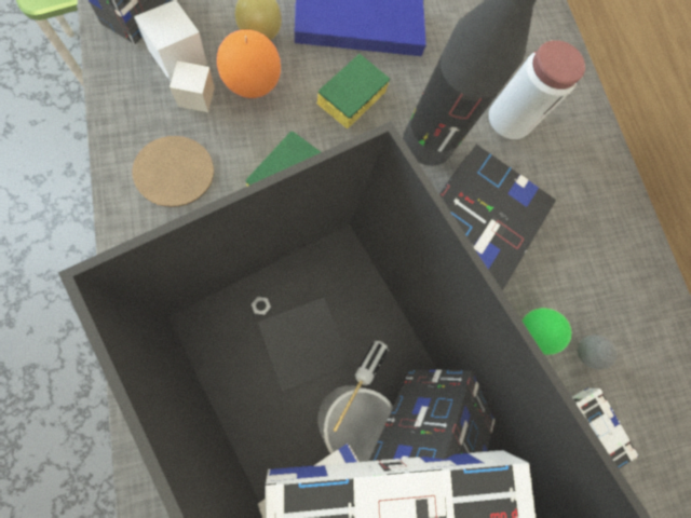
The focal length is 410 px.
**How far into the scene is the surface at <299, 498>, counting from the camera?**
27.1cm

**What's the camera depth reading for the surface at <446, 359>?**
45.1cm

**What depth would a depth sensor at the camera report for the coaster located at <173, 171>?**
51.5cm

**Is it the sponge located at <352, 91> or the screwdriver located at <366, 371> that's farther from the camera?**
the sponge

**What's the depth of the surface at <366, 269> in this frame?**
51.7cm

